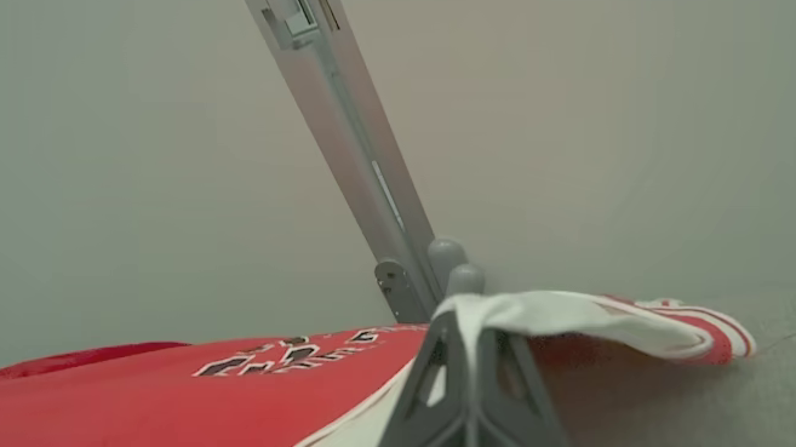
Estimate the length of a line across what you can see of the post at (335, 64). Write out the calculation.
Physical size ≈ 7.5 cm
Edges: (288, 88), (361, 52)
Size in pixels = √((361 - 288)² + (88 - 52)²) = 81 px
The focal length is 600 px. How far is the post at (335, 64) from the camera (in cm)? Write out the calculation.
Distance from the camera = focal length · physical size / size in pixels = 600 · 7.5 / 81 = 55.6 cm
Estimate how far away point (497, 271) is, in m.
0.62
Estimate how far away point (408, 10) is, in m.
0.49
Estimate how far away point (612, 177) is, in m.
0.54
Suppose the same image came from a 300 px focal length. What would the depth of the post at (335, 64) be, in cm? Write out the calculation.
Distance from the camera = focal length · physical size / size in pixels = 300 · 7.5 / 81 = 27.8 cm
